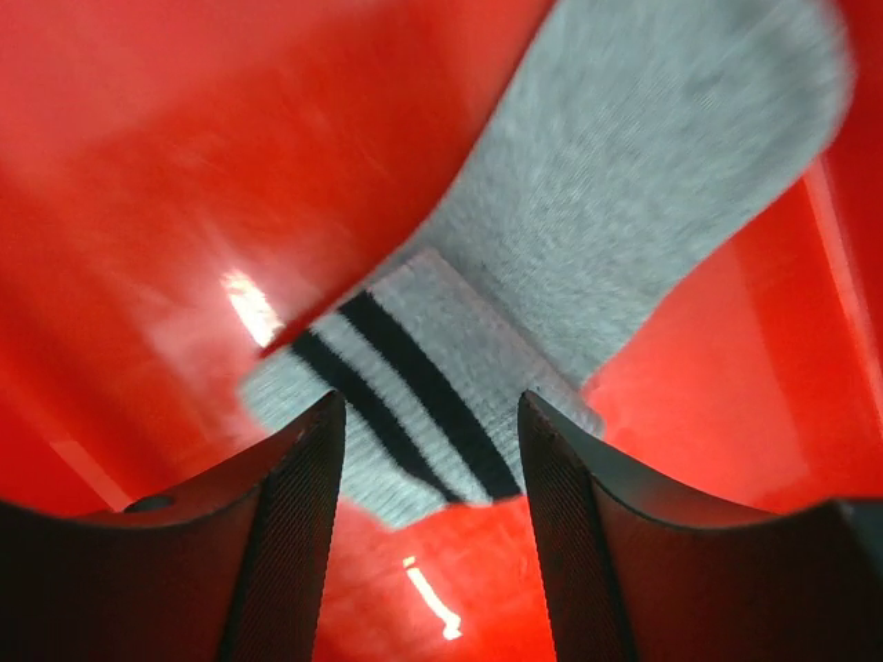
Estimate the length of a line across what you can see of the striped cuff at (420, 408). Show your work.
Real size ~ 8.2 cm
Opposite edges: (328, 316), (509, 497)
Size in the image = sqrt((509 - 328)**2 + (497 - 316)**2) = 256 px
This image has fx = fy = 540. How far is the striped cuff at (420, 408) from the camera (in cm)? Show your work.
Depth = focal length * real size / size in the image = 540 * 8.2 / 256 = 17.3 cm
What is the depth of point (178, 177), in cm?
15.6
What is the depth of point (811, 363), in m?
0.187
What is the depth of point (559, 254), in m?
0.162
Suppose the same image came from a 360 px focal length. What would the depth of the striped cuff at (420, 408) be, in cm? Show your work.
Depth = focal length * real size / size in the image = 360 * 8.2 / 256 = 11.5 cm
